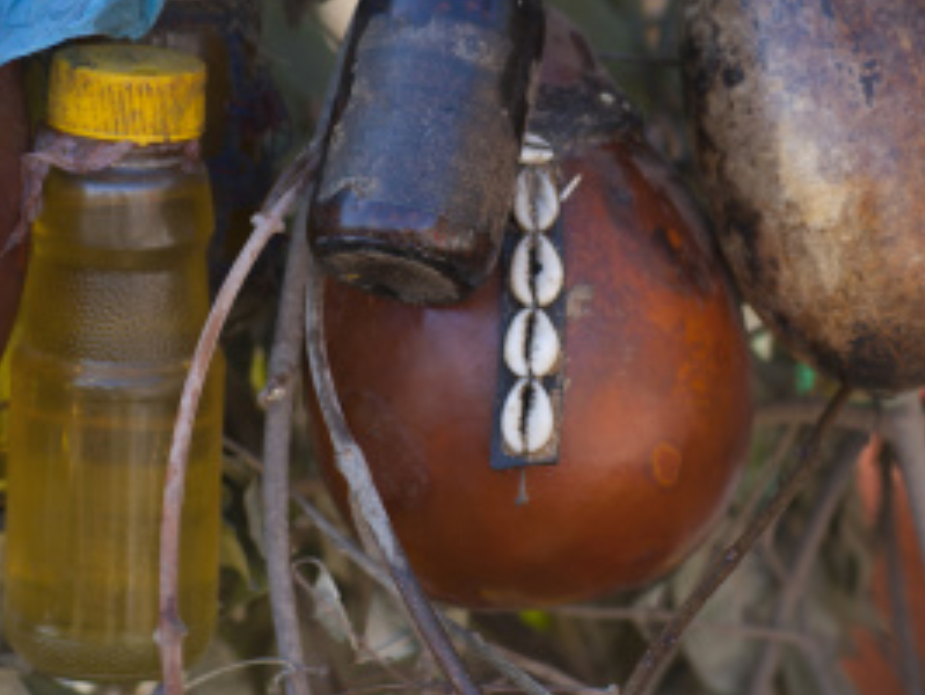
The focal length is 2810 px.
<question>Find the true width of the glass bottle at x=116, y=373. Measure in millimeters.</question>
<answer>52 millimeters.</answer>
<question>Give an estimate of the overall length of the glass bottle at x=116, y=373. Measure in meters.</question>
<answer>0.162 meters.</answer>
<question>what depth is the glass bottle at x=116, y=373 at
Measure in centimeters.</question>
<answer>71.5 centimeters.</answer>
